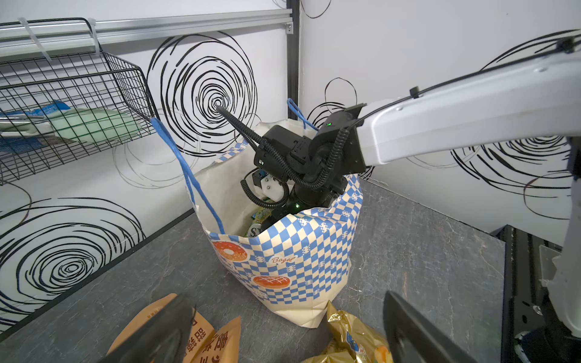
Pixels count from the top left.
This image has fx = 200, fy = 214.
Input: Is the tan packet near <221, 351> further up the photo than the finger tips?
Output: No.
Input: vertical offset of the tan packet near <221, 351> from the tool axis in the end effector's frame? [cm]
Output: Go 25.7 centimeters down.
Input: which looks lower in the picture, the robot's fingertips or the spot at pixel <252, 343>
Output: In the picture, the spot at pixel <252, 343> appears lower than the robot's fingertips.
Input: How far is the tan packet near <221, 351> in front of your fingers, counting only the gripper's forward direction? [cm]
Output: Around 10.7 centimeters to go.
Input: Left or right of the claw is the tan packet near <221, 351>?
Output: The answer is left.
